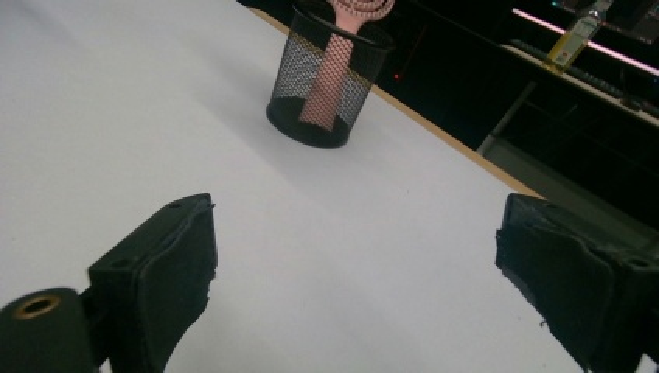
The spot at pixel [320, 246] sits 20.8 cm from the camera.
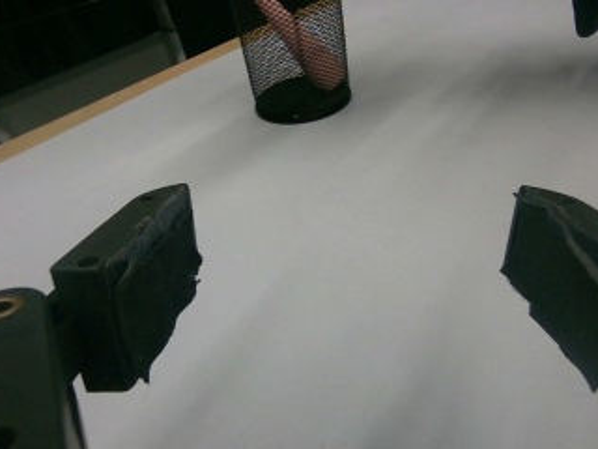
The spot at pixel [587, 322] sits 7.1 cm from the camera.
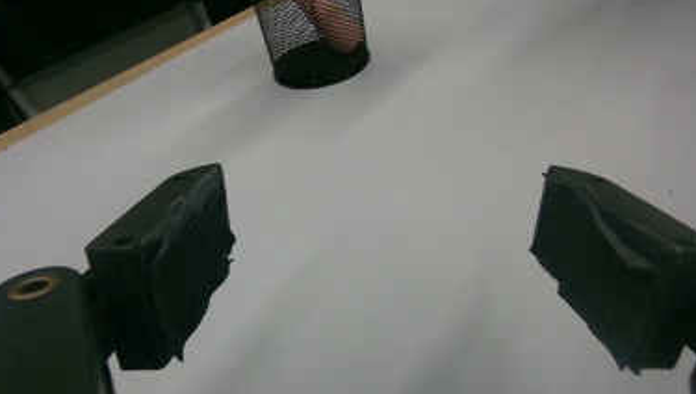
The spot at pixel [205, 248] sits 9.1 cm from the camera.
